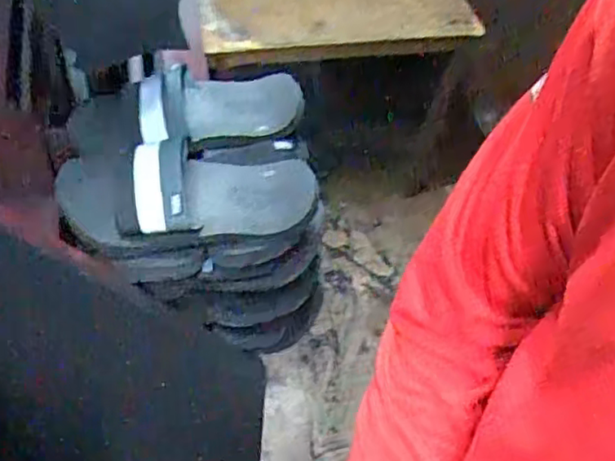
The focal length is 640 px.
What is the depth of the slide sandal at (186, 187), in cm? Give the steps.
Edge pixels: (55, 194), (317, 184)
True span: about 27.3 cm
Span in the image = sqrt((317 - 55)^2 + (194 - 184)^2) = 262 px
Distance from the camera = focal length * true span / span in the image = 640 * 27.3 / 262 = 66.7 cm
